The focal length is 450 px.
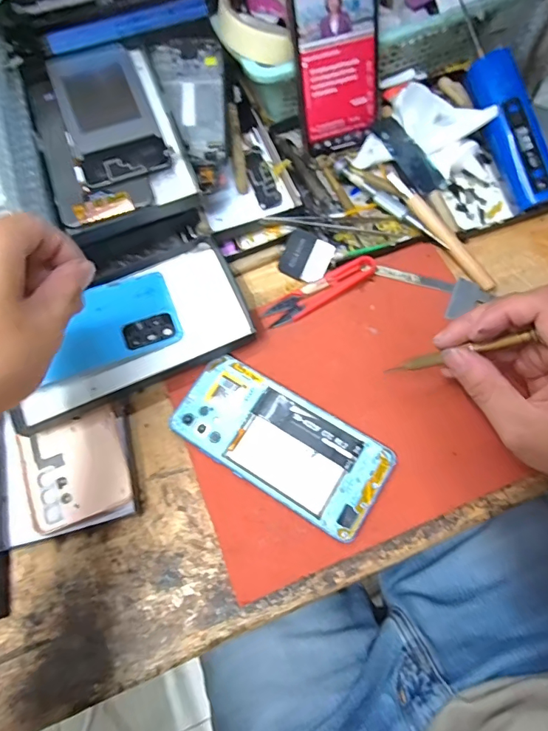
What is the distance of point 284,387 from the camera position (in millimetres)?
346

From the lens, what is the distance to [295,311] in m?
0.370

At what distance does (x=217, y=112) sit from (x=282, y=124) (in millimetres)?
74

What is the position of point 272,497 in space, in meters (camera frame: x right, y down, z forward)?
(-0.001, 0.092, 0.315)

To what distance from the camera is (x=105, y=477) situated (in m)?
0.333

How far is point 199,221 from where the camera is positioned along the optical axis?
38.5 cm

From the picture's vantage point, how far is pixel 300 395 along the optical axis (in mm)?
342

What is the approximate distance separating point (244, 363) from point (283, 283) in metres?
0.084

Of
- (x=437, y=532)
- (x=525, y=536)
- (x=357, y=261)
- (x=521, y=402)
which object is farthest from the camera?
(x=525, y=536)

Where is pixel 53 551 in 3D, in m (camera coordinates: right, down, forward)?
(-0.156, 0.132, 0.322)

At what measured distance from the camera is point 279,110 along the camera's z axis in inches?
16.84

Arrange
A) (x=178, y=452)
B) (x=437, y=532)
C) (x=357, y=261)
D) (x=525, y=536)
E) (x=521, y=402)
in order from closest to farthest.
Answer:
(x=521, y=402) → (x=437, y=532) → (x=178, y=452) → (x=357, y=261) → (x=525, y=536)

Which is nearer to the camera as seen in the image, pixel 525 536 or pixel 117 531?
pixel 117 531

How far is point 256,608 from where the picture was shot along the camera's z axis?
0.300 m

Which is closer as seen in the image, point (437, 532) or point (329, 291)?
point (437, 532)

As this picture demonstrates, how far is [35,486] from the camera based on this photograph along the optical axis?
0.334m

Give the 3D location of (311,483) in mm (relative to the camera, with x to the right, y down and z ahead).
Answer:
(26, 82, 316)

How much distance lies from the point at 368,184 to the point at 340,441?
8.90 inches

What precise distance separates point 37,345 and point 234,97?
344 mm

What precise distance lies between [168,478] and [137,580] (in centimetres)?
7.0

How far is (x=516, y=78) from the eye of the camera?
0.364m

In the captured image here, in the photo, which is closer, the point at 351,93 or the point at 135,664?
the point at 135,664
